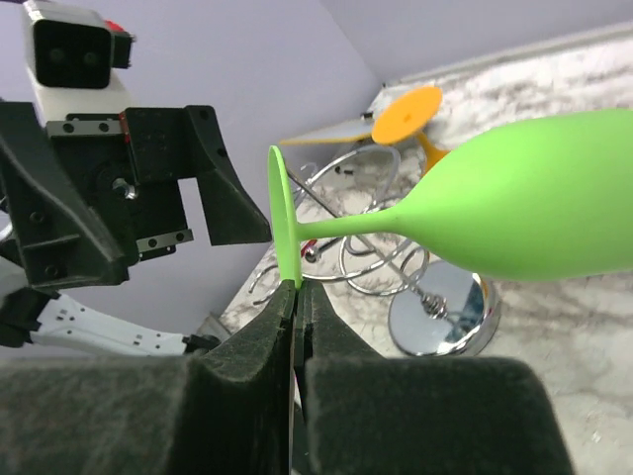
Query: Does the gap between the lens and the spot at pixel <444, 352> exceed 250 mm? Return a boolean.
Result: True
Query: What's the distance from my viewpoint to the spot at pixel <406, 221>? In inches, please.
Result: The spot at pixel <406, 221> sits about 6.7 in away.
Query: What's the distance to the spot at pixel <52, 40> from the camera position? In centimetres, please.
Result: Looks like 22.3 cm.
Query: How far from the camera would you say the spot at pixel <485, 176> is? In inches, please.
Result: Maybe 6.4 in.
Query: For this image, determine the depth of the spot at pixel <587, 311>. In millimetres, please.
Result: The depth is 390 mm.
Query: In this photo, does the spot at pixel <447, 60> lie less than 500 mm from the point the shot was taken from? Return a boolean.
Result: False
